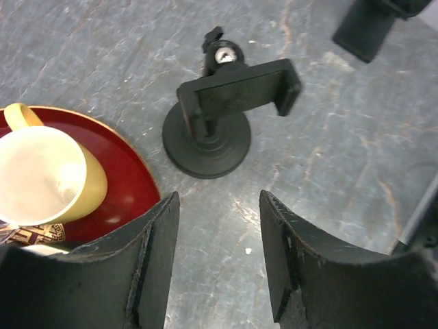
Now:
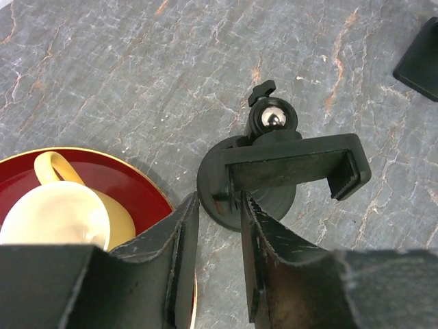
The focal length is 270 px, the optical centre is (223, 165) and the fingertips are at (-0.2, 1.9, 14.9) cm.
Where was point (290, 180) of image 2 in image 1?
[245, 105]
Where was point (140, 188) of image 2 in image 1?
[109, 143]
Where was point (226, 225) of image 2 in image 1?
[192, 172]
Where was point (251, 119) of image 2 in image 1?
[207, 59]
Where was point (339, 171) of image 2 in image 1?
[280, 92]
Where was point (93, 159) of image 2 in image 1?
[60, 117]
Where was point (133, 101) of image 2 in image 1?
[95, 63]
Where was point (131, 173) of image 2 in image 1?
[99, 129]
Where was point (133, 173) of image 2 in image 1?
[101, 128]
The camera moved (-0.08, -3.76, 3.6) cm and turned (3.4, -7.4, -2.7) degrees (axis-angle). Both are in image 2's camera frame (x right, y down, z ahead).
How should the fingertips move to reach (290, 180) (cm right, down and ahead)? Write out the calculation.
Match in image 1: (245, 105)
Lens distortion: small
Corrected for the turn = (245, 105) rotated by (-3.4, 7.4, 2.7) degrees = (283, 123)
Parallax in y = 123 - 180 = -57 px
Pixels from centre = 123 - 165 = -42 px
Depth = (focal length × move down - pixels from centre × move ahead) / parallax = (270 × (-3.76) - (-42) × 3.6) / (-57) = (-1015.2 - (-151.2)) / (-57) = -864 / (-57) = 15.2 cm
Right of the camera = (x - centre x) × depth / focal length = (290 - 223) × 15.2 / 270 = 3.8 cm
Down from the camera = (y - centre y) × depth / focal length = (180 - 165) × 15.2 / 270 = 0.8 cm
Offset = (right, down, depth) - fingertips = (3.8, 0.8, 15.2) - (-0.2, 1.9, 14.9) = (4.0, -1.1, 0.3) cm
If I closed now, would that point be between the fingertips? maybe
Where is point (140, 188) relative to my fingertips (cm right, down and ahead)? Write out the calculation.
Match in image 1: (109, 143)
Lens distortion: small
Corrected for the turn = (109, 143) rotated by (-3.4, 7.4, 2.7) degrees = (149, 155)
Parallax in y = 155 - 188 = -33 px
Pixels from centre = 155 - 165 = -10 px
Depth = (focal length × move down - pixels from centre × move ahead) / parallax = (270 × (-3.76) - (-10) × 3.6) / (-33) = (-1015.2 - (-36)) / (-33) = -979.2 / (-33) = 29.7 cm
Right of the camera = (x - centre x) × depth / focal length = (140 - 223) × 29.7 / 270 = -9.1 cm
Down from the camera = (y - centre y) × depth / focal length = (188 - 165) × 29.7 / 270 = 2.5 cm
Offset = (right, down, depth) - fingertips = (-9.1, 2.5, 29.7) - (-0.2, 1.9, 14.9) = (-8.9, 0.6, 14.8) cm
If I closed now, would that point be between the fingertips? no
